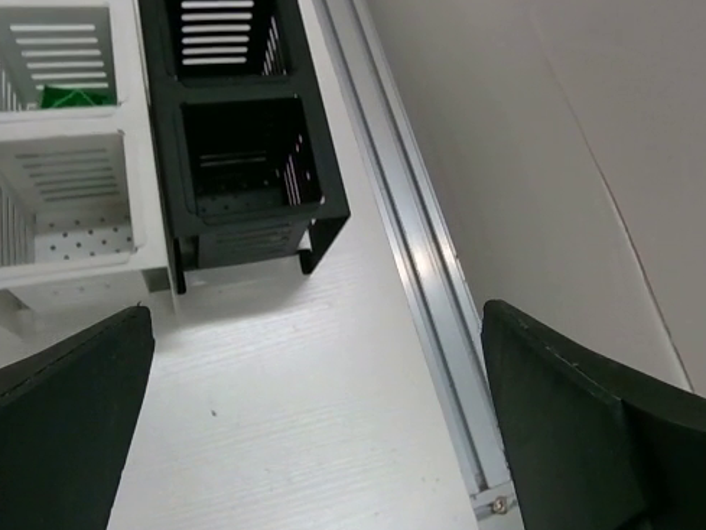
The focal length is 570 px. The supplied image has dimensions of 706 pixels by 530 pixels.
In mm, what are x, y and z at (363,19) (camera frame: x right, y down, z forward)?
(10, -256, 584)

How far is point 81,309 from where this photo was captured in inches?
15.26

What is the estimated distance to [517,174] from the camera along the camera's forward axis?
0.461 metres

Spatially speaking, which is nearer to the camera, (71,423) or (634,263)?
(71,423)

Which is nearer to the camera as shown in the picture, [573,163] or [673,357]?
[673,357]

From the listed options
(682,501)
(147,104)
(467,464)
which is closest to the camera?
(682,501)

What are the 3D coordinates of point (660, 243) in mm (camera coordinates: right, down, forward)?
(188, -13, 353)

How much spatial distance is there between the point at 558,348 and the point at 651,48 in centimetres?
29.5

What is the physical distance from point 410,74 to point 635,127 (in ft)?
0.926

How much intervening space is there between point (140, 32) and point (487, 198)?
1.012 feet

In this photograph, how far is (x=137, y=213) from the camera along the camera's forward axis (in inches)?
12.24

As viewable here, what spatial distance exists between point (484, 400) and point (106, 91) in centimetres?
39.3

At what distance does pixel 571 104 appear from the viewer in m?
0.395

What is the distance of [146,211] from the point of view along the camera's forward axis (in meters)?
0.314

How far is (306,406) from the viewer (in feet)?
1.425

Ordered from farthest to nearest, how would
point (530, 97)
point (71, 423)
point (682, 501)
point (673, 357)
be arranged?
point (530, 97) → point (673, 357) → point (71, 423) → point (682, 501)

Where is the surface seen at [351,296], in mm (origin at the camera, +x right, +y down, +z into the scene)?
(-1, 26, 470)

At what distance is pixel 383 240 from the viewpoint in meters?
0.493

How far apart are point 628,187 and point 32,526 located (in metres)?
0.368

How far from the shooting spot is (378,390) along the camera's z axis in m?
0.452

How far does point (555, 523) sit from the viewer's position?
0.103m

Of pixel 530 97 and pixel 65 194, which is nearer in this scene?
pixel 65 194

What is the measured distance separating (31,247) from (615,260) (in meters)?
0.397
